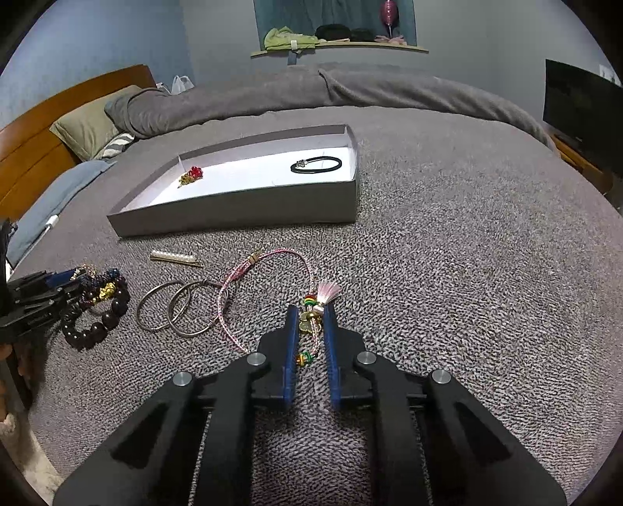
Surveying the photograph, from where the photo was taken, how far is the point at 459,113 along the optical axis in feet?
1.653

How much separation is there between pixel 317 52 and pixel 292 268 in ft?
7.531

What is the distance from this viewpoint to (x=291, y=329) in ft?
0.328

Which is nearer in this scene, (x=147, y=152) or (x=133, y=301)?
(x=133, y=301)

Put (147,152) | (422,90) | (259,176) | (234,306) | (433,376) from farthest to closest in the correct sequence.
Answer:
(147,152) → (422,90) → (259,176) → (234,306) → (433,376)

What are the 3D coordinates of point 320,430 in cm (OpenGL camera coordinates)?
(0.5, -7.6, -8.4)

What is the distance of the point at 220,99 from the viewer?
67.9 centimetres

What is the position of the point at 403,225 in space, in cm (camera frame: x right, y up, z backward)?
(7.3, 2.3, -17.5)

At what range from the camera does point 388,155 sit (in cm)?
28.8

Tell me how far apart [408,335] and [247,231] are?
14.9 cm

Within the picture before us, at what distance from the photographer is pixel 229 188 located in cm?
27.1

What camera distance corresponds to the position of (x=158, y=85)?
1264mm

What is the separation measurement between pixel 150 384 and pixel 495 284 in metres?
0.215

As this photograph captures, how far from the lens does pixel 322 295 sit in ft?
0.426

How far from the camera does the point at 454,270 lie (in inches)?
5.24

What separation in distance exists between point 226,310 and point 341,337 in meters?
0.077

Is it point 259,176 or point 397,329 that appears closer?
point 397,329
